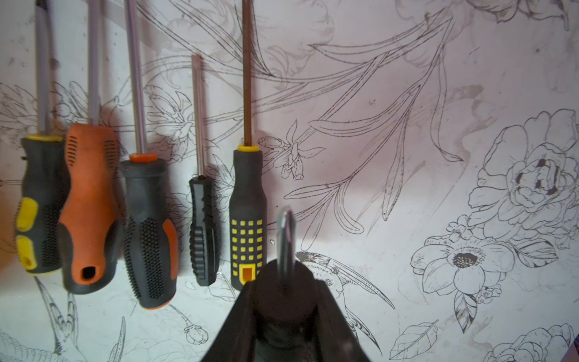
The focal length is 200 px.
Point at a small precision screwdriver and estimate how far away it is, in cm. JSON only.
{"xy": [204, 234], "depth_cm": 13.8}
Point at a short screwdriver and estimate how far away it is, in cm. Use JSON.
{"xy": [149, 249], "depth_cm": 12.6}
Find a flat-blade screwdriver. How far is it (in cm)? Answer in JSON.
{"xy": [91, 223], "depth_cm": 12.1}
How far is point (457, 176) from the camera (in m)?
0.160
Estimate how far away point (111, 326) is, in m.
0.172
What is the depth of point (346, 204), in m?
0.159
